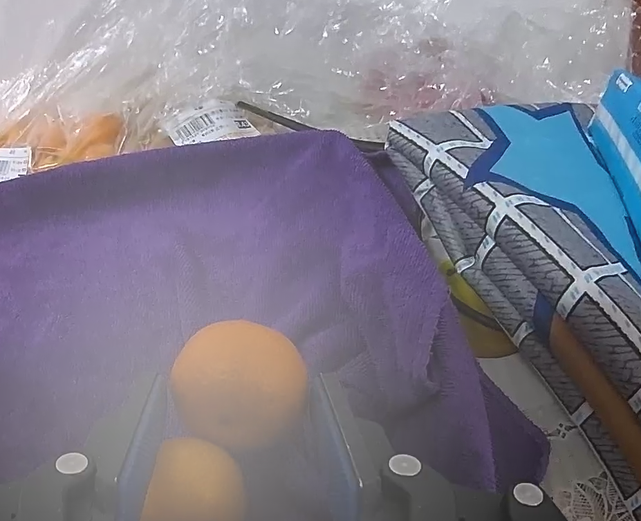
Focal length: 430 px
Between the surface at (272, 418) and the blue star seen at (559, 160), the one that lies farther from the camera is the blue star seen at (559, 160).
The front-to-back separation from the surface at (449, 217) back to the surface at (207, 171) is 3.9 centimeters.
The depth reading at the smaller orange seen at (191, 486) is 9.5 centimeters.
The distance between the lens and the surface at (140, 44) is 27.8 centimeters.
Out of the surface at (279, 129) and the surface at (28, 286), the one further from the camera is the surface at (279, 129).
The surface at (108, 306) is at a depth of 17.7 centimeters.
